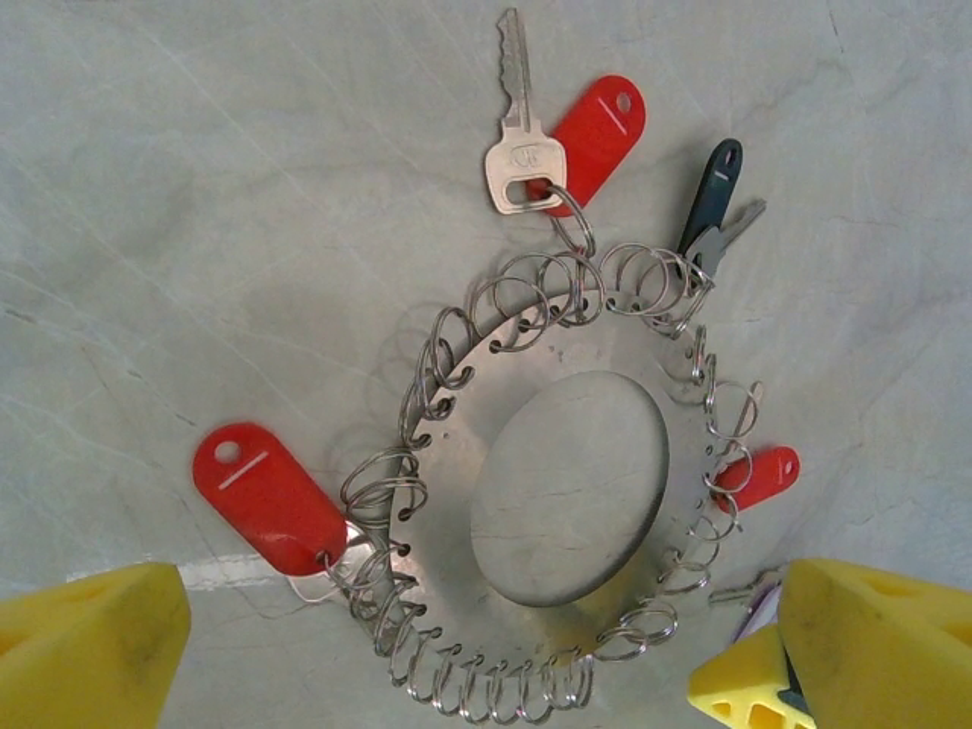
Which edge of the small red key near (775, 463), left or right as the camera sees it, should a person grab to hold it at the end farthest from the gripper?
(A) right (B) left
A
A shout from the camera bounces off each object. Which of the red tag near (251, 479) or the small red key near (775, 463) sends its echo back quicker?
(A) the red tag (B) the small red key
A
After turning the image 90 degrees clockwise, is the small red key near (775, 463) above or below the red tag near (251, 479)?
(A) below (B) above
A
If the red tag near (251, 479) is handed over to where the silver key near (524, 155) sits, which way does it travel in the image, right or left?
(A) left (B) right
B
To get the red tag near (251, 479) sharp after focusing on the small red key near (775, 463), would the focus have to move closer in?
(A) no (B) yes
B
